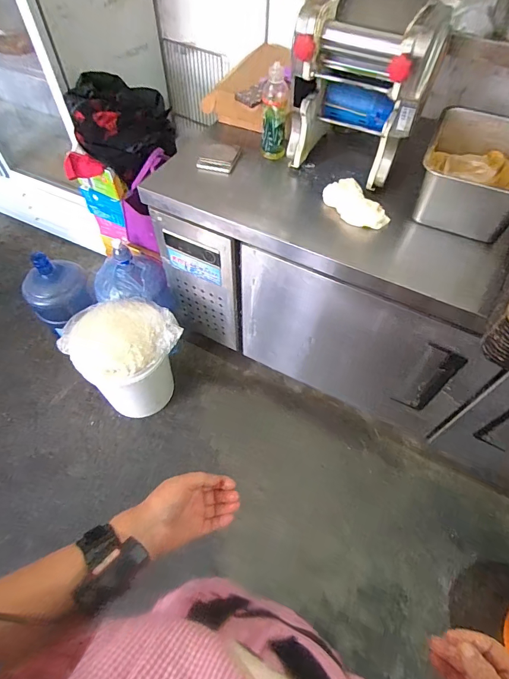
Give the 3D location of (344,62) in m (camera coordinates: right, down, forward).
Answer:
(0.214, -0.652, 0.897)

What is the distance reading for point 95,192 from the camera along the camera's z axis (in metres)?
1.400

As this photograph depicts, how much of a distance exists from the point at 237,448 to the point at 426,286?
2.954ft

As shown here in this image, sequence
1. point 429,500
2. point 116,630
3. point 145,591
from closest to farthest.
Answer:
point 116,630 < point 145,591 < point 429,500

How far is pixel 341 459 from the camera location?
1.400 m

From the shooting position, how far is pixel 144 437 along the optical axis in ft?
4.810

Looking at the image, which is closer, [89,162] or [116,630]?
[116,630]

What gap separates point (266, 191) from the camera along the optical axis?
1171 millimetres

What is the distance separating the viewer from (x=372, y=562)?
122.0 cm

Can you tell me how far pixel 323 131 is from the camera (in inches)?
44.48

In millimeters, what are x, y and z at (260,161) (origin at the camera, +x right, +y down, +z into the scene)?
(18, -531, 1131)

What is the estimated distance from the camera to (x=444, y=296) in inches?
40.19

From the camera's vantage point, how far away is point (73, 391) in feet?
4.996

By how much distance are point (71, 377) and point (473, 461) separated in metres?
1.599

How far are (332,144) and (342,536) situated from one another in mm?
1295

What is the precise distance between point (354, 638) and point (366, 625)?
0.177 feet

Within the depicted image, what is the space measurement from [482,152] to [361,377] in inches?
32.25

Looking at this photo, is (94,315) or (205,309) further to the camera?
(205,309)

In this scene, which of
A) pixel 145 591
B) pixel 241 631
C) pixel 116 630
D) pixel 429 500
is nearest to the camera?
pixel 116 630

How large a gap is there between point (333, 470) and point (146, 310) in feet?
2.941

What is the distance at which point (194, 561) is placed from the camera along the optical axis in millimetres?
1160

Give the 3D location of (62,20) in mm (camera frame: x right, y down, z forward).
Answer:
(-599, -991, 1197)
